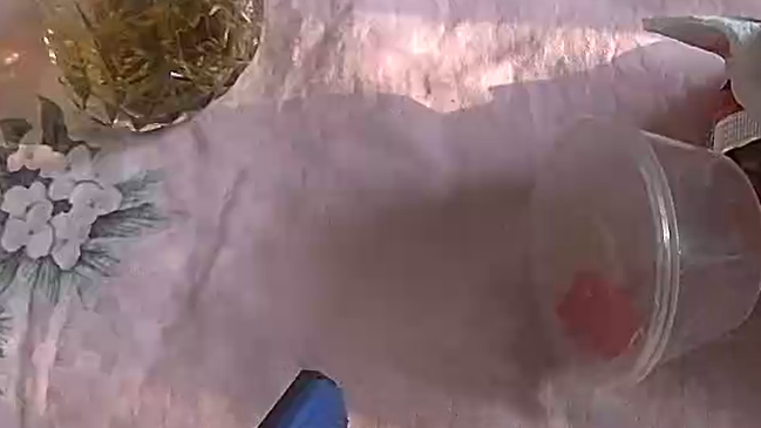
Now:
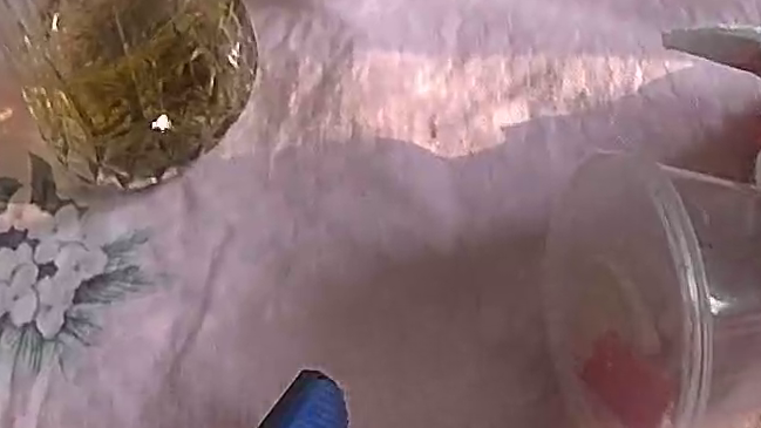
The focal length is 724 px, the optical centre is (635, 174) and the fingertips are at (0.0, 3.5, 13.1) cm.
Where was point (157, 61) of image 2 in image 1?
[177, 15]
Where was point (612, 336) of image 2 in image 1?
[589, 275]
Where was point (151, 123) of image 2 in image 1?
[170, 72]
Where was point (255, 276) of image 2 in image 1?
[267, 215]
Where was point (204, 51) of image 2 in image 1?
[221, 7]
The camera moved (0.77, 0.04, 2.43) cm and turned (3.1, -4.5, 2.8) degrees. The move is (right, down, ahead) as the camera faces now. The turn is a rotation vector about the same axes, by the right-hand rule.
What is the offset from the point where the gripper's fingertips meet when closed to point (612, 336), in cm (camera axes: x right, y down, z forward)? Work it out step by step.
In image 1: (589, 275)
Lens distortion: small
Without the rotation = (589, 275) rotated by (-3.1, 4.5, -2.8) degrees = (652, 316)
Parallax in x = 652 - 612 = 40 px
Pixels from centre = 652 - 635 = 17 px
Depth = (focal length * move right - pixels from centre * move ahead) / parallax = (724 * 0.77 - 17 * 2.43) / 40 = (557.48 - 41.31) / 40 = 516.17 / 40 = 12.9 cm
Right of the camera = (x - centre x) * depth / focal length = (612 - 635) * 12.9 / 724 = -0.4 cm
Down from the camera = (y - centre y) * depth / focal length = (336 - 174) * 12.9 / 724 = 2.9 cm
Offset = (right, down, depth) - fingertips = (-0.4, 2.9, 12.9) - (0.0, 3.5, 13.1) = (-0.4, -0.6, -0.2) cm
If I closed now, would that point be between the fingertips? yes
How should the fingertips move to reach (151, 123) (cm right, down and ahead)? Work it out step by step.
In image 1: (170, 72)
Lens distortion: large, but it mostly cancels out here
Without the rotation = (170, 72) rotated by (-3.1, 4.5, -2.8) degrees = (246, 136)
Parallax in x = 246 - 151 = 95 px
Pixels from centre = 246 - 635 = -389 px
Depth = (focal length * move right - pixels from centre * move ahead) / parallax = (724 * 0.77 - (-389) * 2.43) / 95 = (557.48 - (-945.27)) / 95 = 1502.75 / 95 = 15.8 cm
Right of the camera ~ -12.6 cm
Down from the camera ~ -1.3 cm
Offset = (right, down, depth) - fingertips = (-12.6, -1.3, 15.8) - (0.0, 3.5, 13.1) = (-12.6, -4.8, 2.7) cm
If I closed now, would that point be between the fingertips? no
